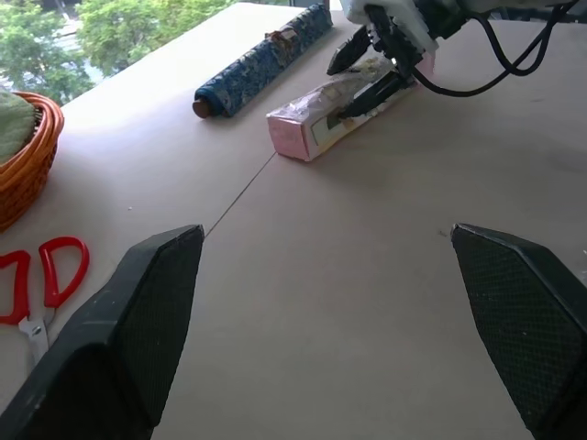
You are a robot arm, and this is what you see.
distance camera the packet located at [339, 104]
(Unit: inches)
15.4in
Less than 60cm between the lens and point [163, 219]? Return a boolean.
true
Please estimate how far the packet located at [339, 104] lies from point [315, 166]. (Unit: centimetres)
7.1cm
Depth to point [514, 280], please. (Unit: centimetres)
7.4cm
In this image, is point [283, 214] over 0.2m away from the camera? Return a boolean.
true
